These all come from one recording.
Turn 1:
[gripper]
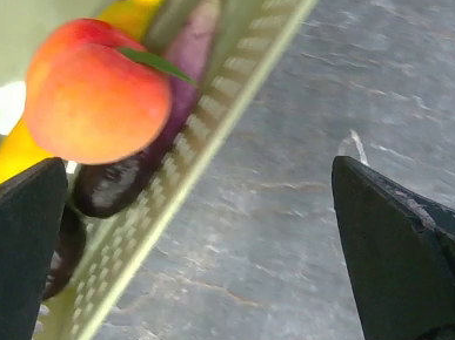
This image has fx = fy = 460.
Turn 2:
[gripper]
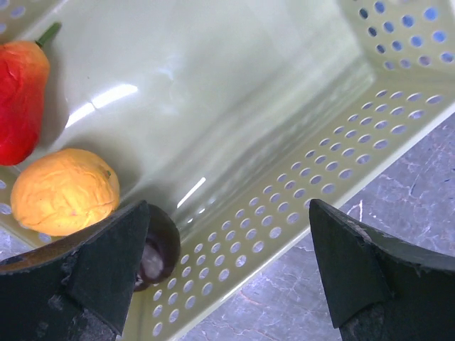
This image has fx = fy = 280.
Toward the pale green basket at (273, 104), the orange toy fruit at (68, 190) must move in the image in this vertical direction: up.
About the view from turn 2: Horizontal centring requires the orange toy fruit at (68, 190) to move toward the right.
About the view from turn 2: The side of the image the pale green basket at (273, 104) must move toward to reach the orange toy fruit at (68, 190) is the left.
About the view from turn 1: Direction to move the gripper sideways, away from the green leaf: right.
